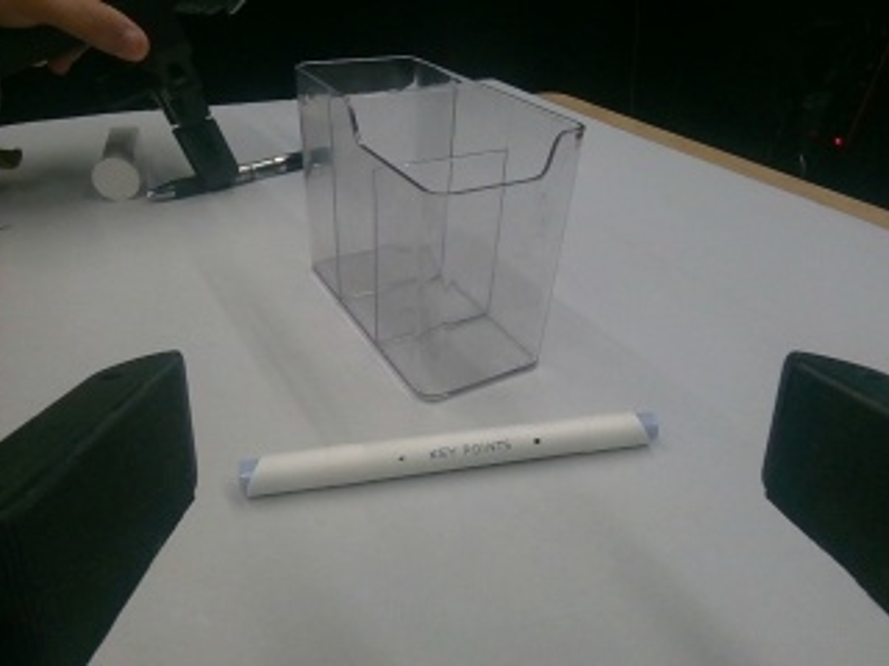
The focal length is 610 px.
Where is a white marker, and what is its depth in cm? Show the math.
Location: (351, 464)
Edges: (239, 478), (655, 424)
Size in the image = √((655 − 239)² + (478 − 424)²) = 419 px
Real size ≈ 14.6 cm
Depth = focal length × real size ÷ size in the image = 610 × 14.6 ÷ 419 = 21.3 cm
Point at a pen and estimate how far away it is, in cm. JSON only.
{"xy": [181, 187], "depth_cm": 38.5}
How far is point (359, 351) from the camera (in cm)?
26.3
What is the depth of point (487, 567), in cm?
17.7
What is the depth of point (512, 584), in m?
0.173
